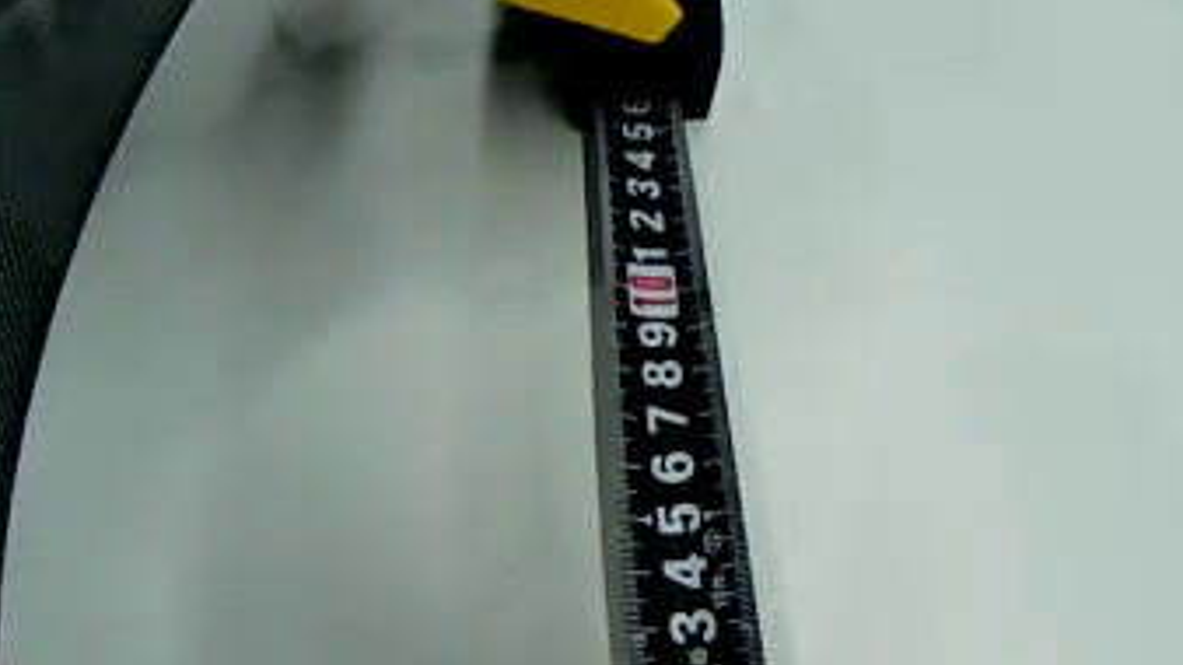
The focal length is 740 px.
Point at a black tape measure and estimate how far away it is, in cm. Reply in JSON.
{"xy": [684, 607], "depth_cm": 12.5}
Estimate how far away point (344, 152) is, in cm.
19.2
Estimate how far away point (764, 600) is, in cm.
13.8
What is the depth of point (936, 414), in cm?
15.4
